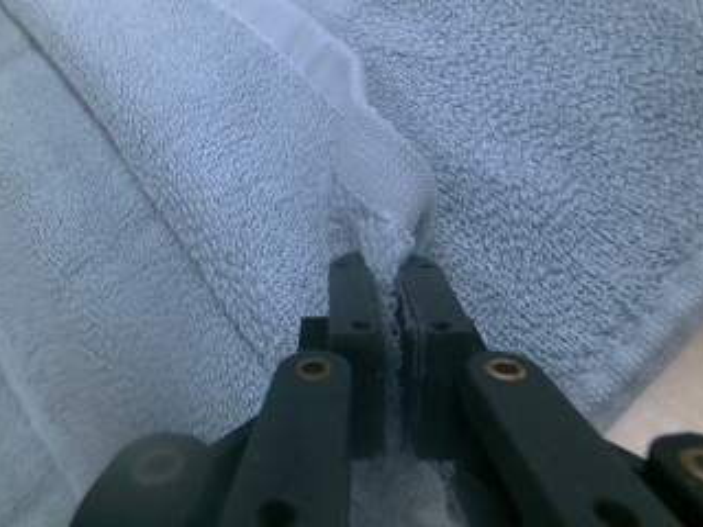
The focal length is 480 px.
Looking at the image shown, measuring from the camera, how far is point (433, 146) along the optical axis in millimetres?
136

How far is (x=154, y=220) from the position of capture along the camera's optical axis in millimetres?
138

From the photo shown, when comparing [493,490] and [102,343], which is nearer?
[493,490]

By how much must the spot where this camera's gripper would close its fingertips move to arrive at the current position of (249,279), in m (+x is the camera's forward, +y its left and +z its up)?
(0.000, 0.030, 0.003)

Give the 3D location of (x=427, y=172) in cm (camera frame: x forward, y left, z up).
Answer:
(11.6, -1.8, 2.2)

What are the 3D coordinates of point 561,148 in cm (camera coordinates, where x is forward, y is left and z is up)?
(12.6, -5.5, 3.0)

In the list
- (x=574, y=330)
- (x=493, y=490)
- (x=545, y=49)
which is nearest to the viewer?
(x=493, y=490)

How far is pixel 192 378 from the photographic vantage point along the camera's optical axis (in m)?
0.108

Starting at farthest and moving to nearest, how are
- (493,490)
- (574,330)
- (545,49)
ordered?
(545,49)
(574,330)
(493,490)

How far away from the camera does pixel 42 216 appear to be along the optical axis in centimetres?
15.0

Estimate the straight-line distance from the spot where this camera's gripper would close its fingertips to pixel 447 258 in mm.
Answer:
21

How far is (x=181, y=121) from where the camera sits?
15.7cm

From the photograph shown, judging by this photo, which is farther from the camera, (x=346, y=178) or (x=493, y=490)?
(x=346, y=178)

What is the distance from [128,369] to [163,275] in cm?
2.6

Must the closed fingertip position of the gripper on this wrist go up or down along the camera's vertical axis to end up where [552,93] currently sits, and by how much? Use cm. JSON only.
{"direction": "up", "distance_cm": 5.4}

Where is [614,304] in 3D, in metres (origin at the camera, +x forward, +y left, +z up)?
(0.102, -0.055, -0.009)

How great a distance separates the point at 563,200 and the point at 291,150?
79mm

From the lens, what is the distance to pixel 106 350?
11.8 centimetres

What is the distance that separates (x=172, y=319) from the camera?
0.119 meters

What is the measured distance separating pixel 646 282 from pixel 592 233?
0.051 feet

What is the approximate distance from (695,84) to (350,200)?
0.094m

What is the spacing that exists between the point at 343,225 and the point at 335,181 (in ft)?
0.052

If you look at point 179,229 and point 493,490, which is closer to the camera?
point 493,490

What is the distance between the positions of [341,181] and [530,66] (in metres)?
0.068

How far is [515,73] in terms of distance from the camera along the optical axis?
0.142 m

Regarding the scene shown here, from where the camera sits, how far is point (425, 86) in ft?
0.496

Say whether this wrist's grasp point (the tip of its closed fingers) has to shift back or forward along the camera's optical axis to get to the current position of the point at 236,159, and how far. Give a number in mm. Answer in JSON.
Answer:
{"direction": "forward", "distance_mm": 33}
